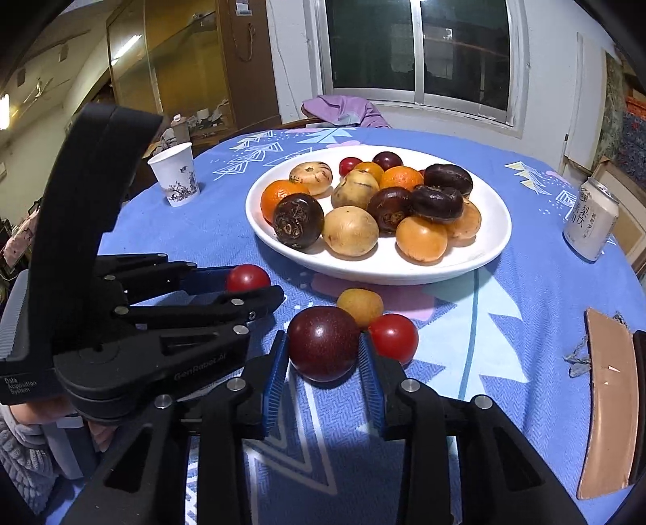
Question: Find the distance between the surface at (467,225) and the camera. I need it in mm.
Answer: 175 mm

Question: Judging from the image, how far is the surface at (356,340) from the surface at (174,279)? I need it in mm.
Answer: 121 mm

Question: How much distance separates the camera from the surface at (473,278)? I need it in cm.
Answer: 18 cm

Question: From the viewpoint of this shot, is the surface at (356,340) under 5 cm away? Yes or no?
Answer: No

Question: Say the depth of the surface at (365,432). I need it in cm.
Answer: 11 cm

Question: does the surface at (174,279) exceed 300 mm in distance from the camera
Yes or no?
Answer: No

